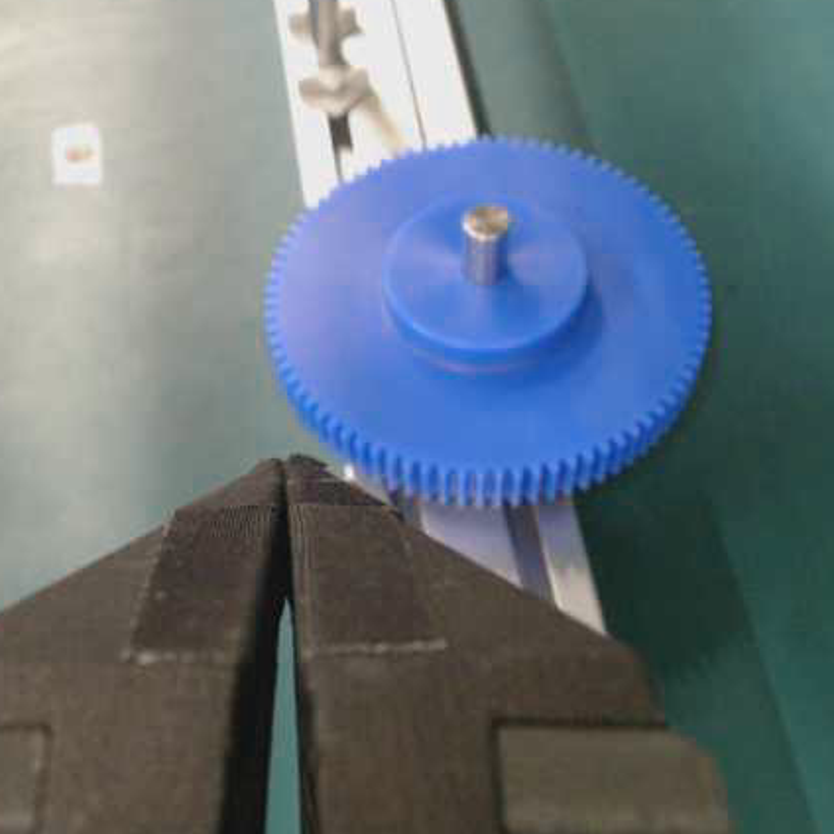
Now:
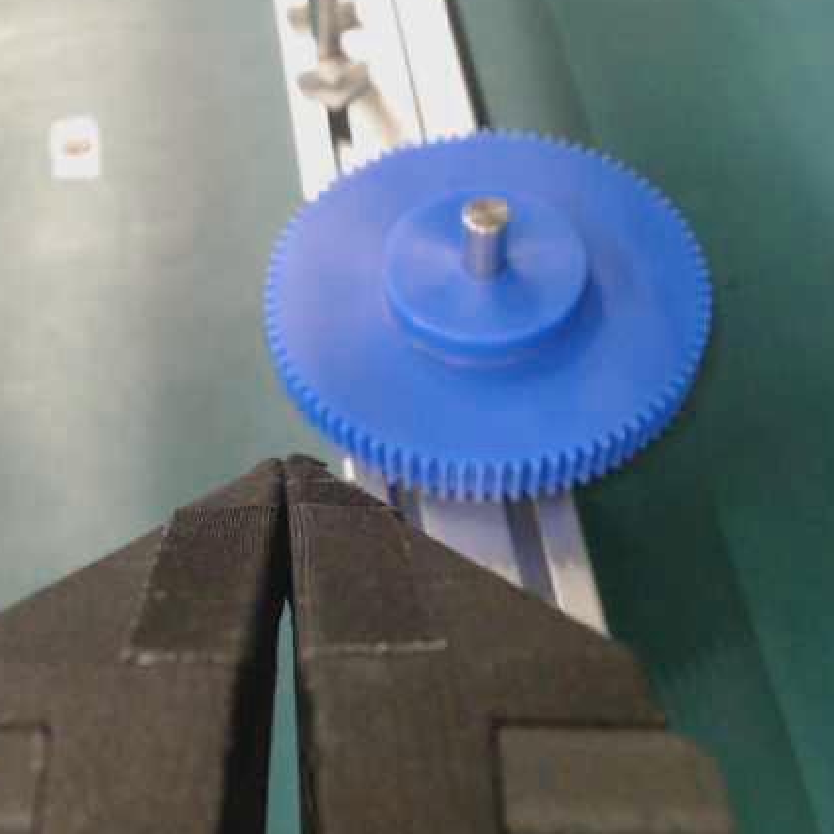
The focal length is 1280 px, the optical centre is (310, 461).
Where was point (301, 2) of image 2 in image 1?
[302, 9]
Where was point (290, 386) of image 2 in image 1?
[290, 392]
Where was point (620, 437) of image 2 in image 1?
[620, 443]
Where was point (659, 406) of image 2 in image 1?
[659, 412]
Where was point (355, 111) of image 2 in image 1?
[355, 117]
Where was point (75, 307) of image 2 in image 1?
[76, 313]
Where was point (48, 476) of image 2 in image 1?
[49, 482]
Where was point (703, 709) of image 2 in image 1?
[703, 713]
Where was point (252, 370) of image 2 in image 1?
[253, 375]
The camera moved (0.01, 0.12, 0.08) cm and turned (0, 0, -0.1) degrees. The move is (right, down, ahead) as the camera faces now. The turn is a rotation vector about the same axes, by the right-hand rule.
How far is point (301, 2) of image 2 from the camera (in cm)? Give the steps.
Match in image 1: (302, 9)
Lens distortion: small
Corrected for the turn = (302, 9) rotated by (0, 0, 0.1) degrees = (303, 9)
Shift in y = 9 - 2 = 7 px, too small to triangulate
Depth ≈ 45.3 cm
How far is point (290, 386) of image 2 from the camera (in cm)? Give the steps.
Match in image 1: (290, 392)
Lens distortion: small
Corrected for the turn = (290, 392) rotated by (0, 0, 0.1) degrees = (290, 392)
Shift in y = 392 - 386 = 6 px, too small to triangulate
Depth ≈ 34.2 cm
